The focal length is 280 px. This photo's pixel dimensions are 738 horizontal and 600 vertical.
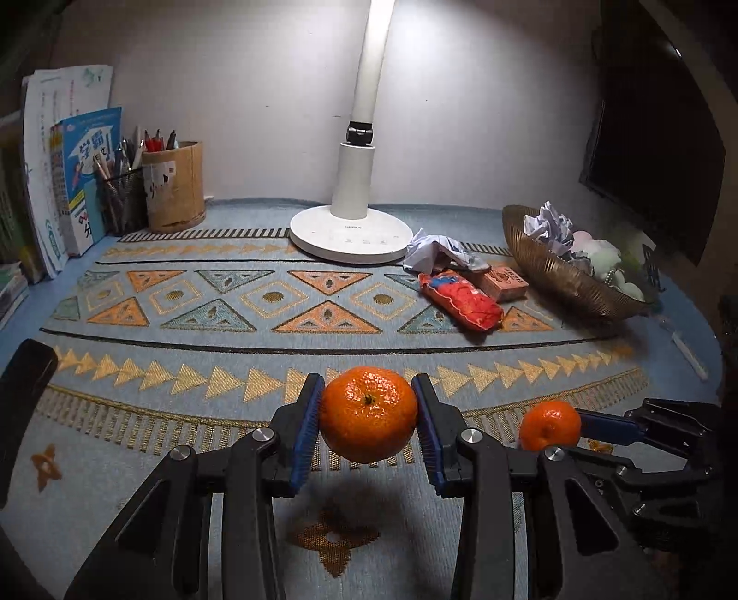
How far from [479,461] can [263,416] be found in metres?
0.129

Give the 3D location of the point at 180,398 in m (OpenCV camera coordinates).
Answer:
(-0.120, 0.059, 0.148)

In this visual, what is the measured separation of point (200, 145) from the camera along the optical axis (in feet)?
0.965

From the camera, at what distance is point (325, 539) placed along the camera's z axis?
10.2 centimetres

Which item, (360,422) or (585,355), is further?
(585,355)

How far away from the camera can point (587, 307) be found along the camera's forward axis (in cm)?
25.4

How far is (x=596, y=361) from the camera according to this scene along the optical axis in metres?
0.230

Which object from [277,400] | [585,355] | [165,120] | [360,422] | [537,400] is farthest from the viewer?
[165,120]

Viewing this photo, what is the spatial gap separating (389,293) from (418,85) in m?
0.327

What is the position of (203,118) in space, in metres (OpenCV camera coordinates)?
(-0.246, -0.287, 0.307)

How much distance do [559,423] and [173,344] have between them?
26.8 centimetres

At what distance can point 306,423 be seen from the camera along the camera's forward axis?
0.086 metres

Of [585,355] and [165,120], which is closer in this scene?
[585,355]

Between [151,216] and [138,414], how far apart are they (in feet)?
1.014

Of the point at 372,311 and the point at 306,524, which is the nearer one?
the point at 306,524

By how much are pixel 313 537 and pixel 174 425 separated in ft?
0.340

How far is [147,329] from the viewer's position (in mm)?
186

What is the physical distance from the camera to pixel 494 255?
39.1 centimetres

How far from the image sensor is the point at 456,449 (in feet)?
0.244

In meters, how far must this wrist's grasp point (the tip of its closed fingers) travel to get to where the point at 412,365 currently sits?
0.080

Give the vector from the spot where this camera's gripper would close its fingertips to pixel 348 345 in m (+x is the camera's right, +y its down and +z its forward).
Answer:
(-0.013, -0.006, 0.080)

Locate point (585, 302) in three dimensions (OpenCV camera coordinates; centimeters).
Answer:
(24.6, -0.7, 24.8)

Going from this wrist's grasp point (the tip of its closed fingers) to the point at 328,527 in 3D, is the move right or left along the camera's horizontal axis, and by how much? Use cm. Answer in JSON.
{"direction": "left", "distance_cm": 1.8}

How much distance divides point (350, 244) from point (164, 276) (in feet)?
0.689

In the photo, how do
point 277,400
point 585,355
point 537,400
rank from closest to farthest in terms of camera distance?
point 277,400
point 537,400
point 585,355

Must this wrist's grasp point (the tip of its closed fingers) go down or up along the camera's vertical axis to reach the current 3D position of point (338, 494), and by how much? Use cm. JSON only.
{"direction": "down", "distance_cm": 6.2}

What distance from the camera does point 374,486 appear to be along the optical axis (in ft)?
0.424
